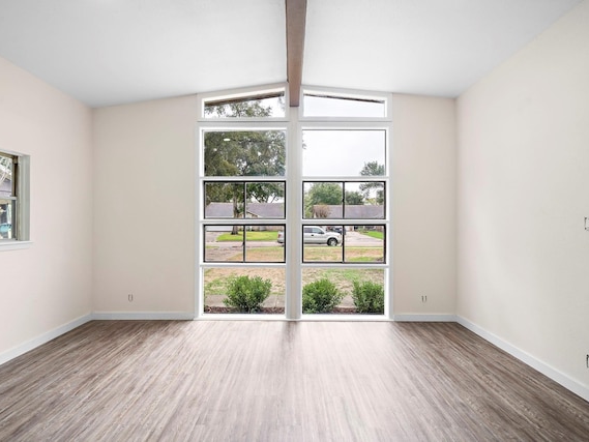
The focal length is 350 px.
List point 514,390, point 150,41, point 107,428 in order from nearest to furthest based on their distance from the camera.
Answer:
point 107,428
point 514,390
point 150,41

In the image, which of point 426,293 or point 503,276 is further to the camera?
point 426,293

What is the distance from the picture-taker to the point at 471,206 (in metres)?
4.50

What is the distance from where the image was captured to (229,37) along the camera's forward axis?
11.8ft

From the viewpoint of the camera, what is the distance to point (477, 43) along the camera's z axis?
11.5 ft

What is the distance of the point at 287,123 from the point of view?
4961mm

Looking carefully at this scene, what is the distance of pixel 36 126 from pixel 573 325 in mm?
5520

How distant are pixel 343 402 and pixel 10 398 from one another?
258 cm

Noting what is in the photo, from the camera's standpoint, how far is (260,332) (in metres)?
4.36

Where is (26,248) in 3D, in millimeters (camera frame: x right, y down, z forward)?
(-2812, 293, 3707)

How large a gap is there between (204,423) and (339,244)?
307 centimetres

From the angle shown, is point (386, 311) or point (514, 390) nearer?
point (514, 390)

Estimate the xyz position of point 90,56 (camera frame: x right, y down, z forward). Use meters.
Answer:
(-2.04, -1.65, 3.54)

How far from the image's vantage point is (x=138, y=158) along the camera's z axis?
4.87 meters

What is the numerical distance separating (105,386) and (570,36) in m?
4.82

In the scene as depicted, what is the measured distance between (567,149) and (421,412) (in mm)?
2436

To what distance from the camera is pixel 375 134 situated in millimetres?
5056

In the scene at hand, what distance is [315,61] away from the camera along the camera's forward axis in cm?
422

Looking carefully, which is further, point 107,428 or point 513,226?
point 513,226

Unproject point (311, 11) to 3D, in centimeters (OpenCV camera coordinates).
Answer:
(15, -189, 319)

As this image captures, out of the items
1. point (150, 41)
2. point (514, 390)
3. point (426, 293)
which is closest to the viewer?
point (514, 390)

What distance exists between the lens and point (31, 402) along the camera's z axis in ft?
8.85

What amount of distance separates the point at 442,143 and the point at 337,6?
102 inches
